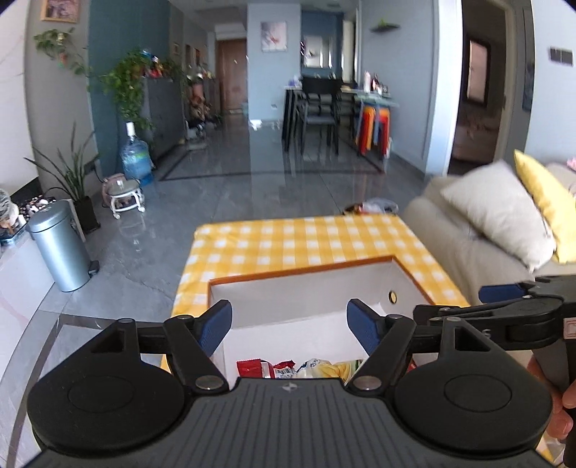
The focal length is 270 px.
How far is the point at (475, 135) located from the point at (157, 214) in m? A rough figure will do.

3.6

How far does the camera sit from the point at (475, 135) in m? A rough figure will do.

2.6

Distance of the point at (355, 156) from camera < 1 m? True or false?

false

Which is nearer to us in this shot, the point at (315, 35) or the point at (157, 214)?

point at (157, 214)

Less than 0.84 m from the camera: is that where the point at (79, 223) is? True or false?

false

